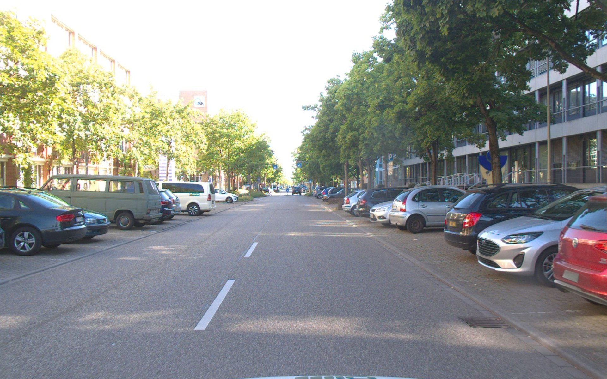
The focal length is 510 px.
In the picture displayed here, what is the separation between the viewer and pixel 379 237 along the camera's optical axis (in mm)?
15776

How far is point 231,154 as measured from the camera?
56085 millimetres

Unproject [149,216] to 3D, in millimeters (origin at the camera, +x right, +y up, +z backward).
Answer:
(-5907, -1065, -18987)

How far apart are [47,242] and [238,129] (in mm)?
46171

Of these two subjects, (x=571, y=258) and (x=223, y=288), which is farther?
(x=223, y=288)

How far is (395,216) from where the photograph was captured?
17.6 meters

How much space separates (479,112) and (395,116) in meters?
8.31

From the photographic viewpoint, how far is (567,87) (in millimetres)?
35217

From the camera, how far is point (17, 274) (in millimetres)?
9556

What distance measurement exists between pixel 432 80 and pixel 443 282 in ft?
42.3

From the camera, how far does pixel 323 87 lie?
1809 inches

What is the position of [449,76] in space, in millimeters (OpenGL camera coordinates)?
(4452, 3321, -16176)

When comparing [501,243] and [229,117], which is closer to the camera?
[501,243]

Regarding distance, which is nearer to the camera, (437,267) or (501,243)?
(501,243)

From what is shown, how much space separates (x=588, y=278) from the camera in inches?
223

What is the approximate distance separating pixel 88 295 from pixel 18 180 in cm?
2869

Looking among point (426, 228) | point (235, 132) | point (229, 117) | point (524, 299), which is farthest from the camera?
point (229, 117)

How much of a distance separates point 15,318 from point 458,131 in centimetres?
3125

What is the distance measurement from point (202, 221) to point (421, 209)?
36.0 feet

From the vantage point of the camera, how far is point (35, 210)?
469 inches

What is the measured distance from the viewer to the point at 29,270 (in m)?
9.94

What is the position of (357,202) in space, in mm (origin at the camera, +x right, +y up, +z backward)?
(2223, -715, -23010)

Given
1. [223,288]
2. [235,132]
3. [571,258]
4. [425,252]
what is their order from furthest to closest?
[235,132] → [425,252] → [223,288] → [571,258]
